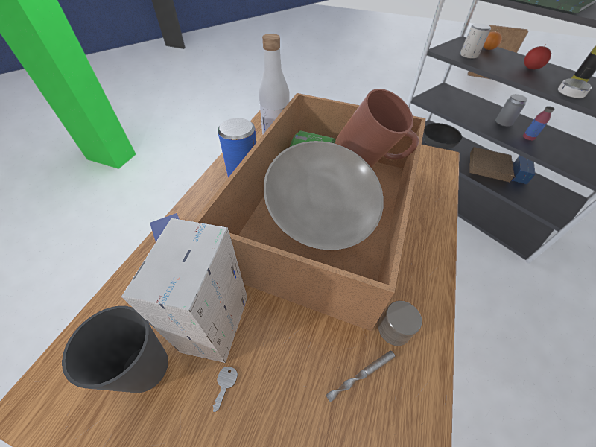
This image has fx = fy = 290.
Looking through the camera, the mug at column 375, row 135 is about 43.4 centimeters away.
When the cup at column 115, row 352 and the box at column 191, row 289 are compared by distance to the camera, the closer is the box.
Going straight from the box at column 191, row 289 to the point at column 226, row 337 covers 13.6 centimeters.
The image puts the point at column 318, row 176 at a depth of 44.7 centimeters.
